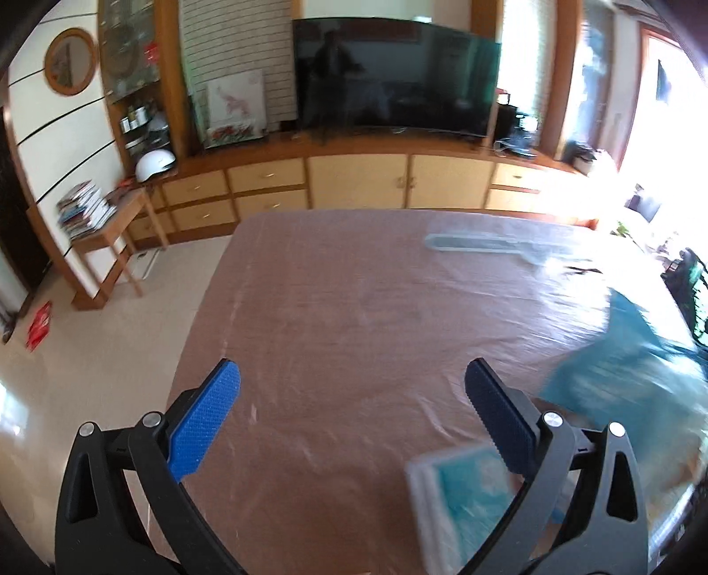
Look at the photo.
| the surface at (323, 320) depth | 8 in |
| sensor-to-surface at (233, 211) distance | 57 in |
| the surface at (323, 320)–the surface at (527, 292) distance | 7 in |
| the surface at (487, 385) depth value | 3 in |
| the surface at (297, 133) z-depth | 57 in |
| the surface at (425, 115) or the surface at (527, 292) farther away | the surface at (425, 115) |
